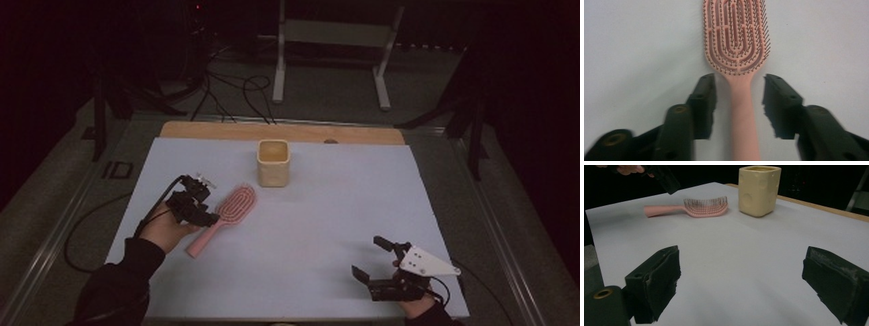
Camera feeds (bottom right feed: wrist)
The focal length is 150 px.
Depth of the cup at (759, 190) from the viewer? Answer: 33.0 centimeters.
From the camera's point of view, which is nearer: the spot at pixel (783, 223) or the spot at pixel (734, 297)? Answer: The spot at pixel (734, 297).
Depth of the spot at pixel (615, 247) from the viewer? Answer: 29.0 centimeters.
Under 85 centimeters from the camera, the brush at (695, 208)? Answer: Yes.
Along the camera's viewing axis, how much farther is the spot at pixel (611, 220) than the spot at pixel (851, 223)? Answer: 5.2 centimeters.
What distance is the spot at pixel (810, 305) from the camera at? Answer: 17.6 centimeters.
